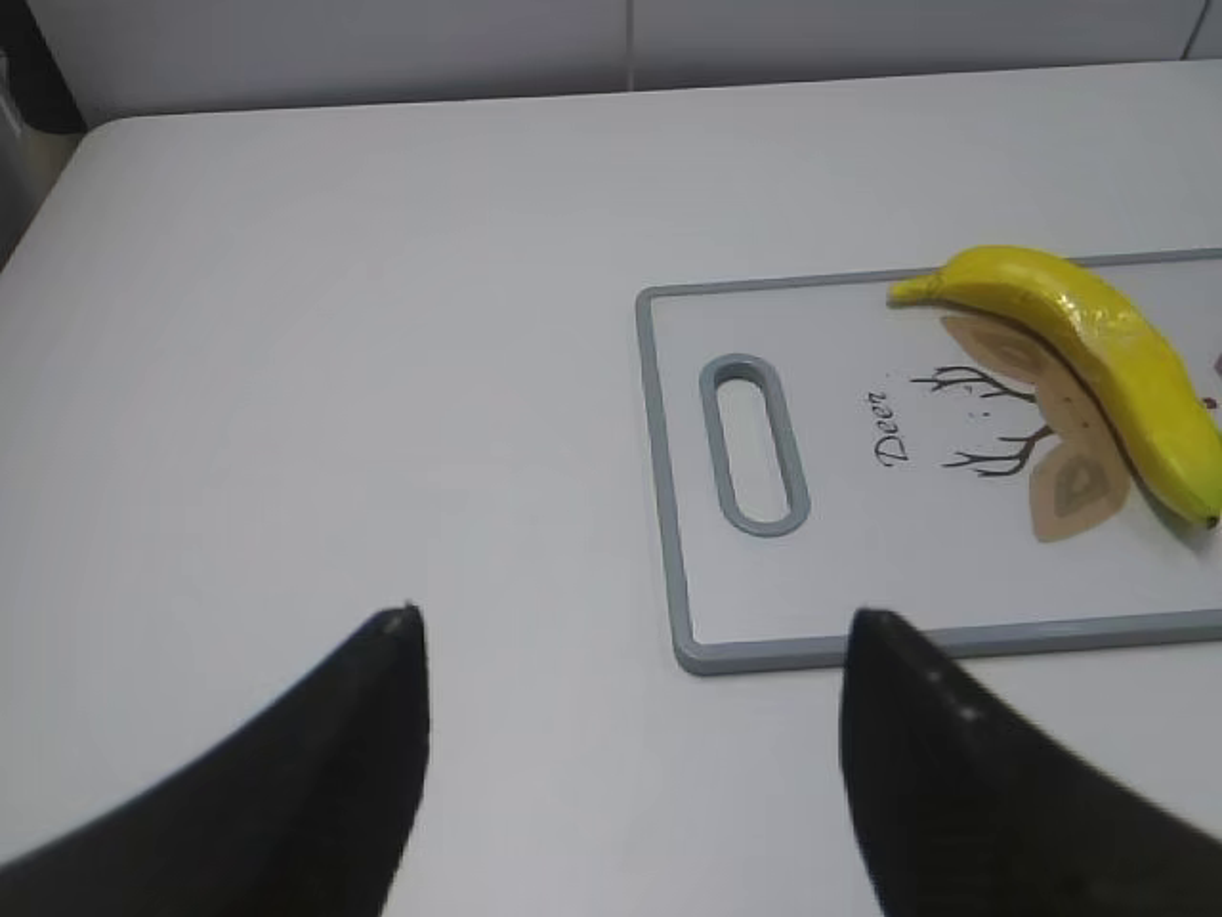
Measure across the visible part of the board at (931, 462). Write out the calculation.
Physical size ≈ 20.9 cm
Opposite edges: (656, 482), (1119, 450)
Size in pixels = √((1119 − 656)² + (482 − 450)²) = 464 px
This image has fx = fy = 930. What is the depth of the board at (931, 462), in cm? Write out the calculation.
Depth = focal length × physical size ÷ size in pixels = 930 × 20.9 ÷ 464 = 41.9 cm
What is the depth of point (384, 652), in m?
0.10
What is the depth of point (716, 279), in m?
0.53
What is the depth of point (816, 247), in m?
0.54
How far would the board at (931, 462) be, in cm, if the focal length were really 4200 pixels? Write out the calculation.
Depth = focal length × physical size ÷ size in pixels = 4200 × 20.9 ÷ 464 = 189.2 cm
